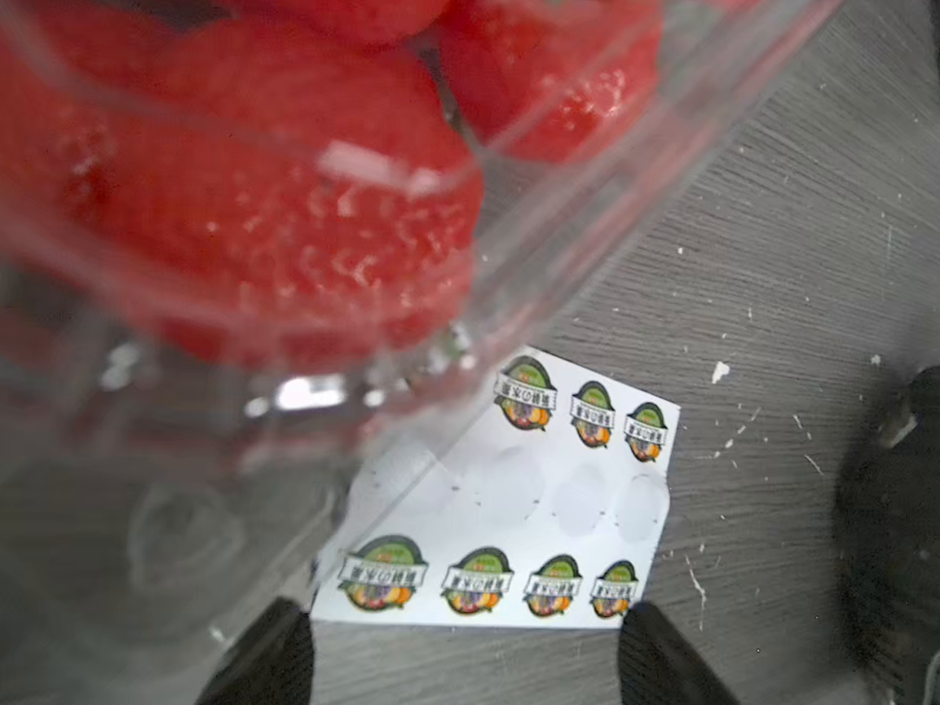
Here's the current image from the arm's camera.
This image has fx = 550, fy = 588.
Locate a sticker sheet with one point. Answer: (514, 499)
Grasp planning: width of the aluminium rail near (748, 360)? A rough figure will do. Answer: I can't answer that: there isn't an aluminium rail in the photo.
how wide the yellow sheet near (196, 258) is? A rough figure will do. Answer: I can't tell, because I don't see any yellow sheet.
